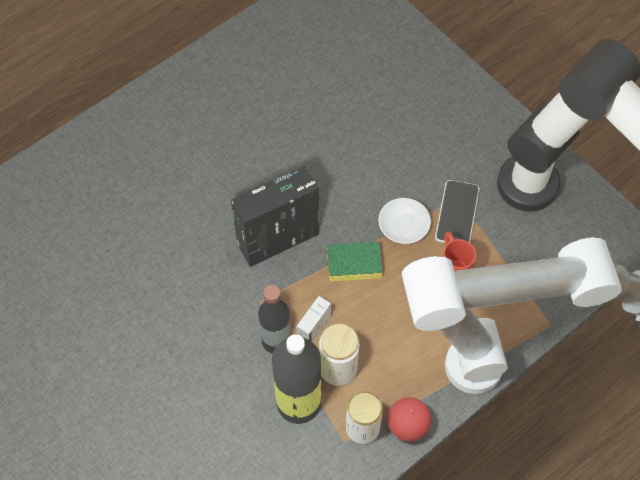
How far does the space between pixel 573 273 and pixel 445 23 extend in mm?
1702

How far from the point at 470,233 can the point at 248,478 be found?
695 millimetres

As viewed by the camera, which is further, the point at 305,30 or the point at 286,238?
the point at 305,30

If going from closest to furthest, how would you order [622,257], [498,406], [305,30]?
[622,257]
[305,30]
[498,406]

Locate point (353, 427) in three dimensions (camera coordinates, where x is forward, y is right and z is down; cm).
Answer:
(202.2, 6.3, 35.1)

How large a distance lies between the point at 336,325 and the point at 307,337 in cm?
11.7

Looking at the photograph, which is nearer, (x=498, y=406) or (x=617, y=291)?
(x=617, y=291)

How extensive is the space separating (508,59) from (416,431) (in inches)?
64.75

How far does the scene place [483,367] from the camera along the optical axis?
2.033 metres

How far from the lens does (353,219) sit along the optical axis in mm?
2323

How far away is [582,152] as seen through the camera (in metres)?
3.187

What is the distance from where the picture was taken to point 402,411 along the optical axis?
6.712ft

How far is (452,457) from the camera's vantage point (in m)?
2.764

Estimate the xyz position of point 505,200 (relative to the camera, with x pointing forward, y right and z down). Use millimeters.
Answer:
(2335, 401, -85)

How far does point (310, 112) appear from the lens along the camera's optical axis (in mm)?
2451

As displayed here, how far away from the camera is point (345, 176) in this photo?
7.785 feet

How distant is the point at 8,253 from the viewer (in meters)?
2.286
